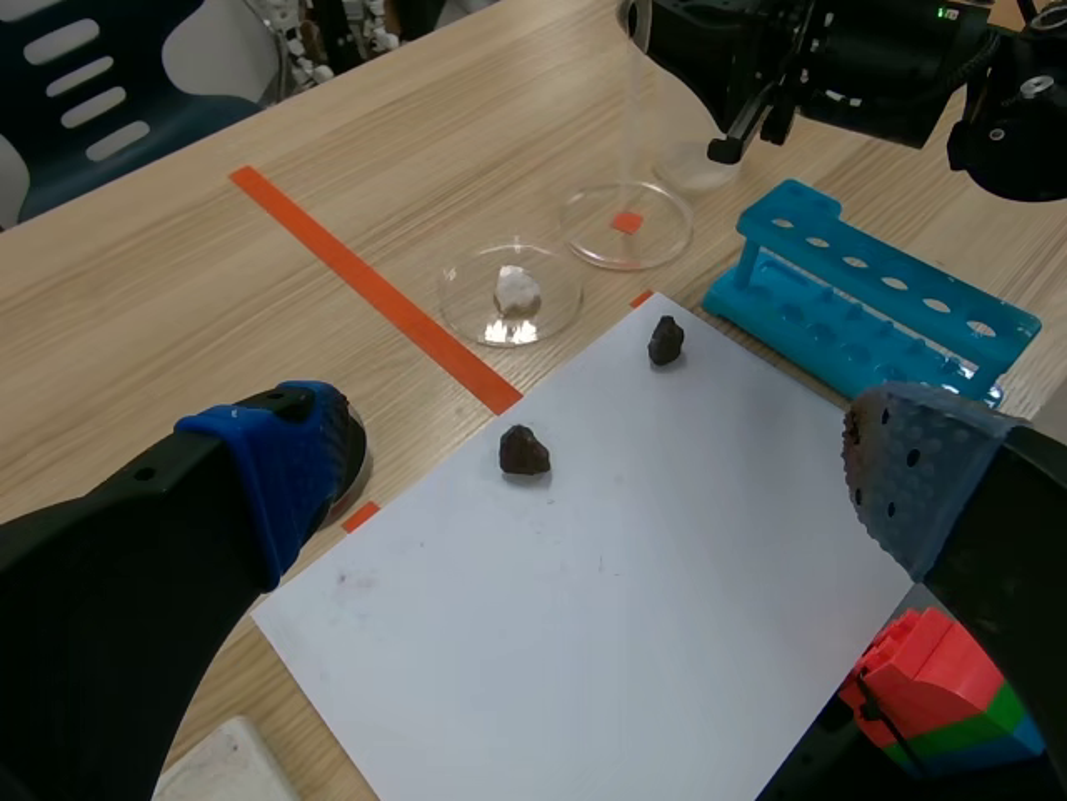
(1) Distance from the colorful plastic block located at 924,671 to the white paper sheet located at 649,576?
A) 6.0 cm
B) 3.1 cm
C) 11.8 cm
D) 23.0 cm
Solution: C
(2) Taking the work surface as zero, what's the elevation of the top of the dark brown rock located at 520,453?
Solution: 2.5 cm.
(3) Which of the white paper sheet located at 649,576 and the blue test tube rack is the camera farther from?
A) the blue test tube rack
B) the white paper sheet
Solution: A
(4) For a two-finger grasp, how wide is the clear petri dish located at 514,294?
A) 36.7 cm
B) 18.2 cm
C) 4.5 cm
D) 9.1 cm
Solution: D
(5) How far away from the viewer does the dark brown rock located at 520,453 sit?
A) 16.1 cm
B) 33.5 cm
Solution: B
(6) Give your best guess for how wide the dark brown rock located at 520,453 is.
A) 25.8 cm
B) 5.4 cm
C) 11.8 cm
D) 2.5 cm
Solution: D
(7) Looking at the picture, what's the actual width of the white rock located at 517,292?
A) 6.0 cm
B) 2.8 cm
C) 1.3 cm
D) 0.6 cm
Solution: B
